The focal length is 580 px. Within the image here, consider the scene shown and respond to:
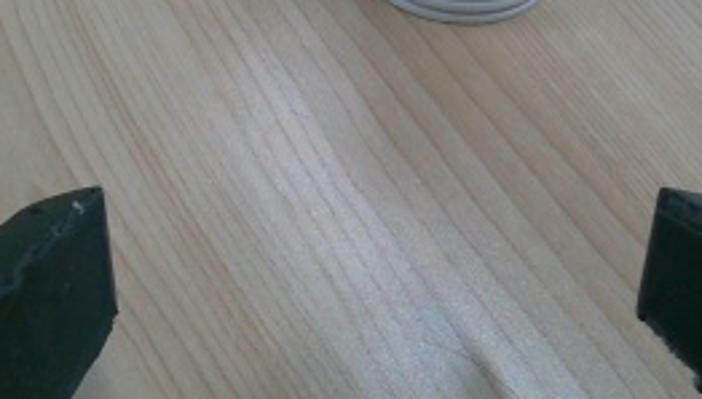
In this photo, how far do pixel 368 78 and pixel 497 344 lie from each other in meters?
0.083

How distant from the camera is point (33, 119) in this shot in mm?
158

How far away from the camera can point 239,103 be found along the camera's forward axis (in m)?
0.166

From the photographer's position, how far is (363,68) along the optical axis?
0.176 meters

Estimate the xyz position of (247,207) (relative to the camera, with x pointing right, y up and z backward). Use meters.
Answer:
(-0.027, -0.002, -0.151)

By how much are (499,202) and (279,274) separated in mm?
62

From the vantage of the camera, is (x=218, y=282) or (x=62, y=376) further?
(x=218, y=282)

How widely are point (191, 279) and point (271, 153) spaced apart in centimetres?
4.1

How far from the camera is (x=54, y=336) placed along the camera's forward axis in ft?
0.240

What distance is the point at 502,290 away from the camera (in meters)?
0.147

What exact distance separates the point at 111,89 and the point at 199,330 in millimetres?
77

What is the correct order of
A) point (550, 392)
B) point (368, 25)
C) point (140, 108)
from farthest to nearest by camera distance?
point (368, 25) > point (140, 108) > point (550, 392)

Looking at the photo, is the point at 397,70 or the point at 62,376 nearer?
the point at 62,376

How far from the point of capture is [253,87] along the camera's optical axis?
0.169m

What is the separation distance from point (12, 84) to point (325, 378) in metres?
0.122

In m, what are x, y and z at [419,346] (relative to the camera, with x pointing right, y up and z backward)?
(0.016, -0.034, -0.139)

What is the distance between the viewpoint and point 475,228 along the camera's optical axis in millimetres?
154

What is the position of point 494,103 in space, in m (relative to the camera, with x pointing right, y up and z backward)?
(0.042, 0.029, -0.174)

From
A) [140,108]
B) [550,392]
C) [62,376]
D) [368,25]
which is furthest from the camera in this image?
[368,25]

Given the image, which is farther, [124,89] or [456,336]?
[124,89]

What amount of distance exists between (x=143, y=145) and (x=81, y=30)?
49 mm

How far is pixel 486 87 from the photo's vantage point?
6.94 inches

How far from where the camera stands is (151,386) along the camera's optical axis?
0.129 meters
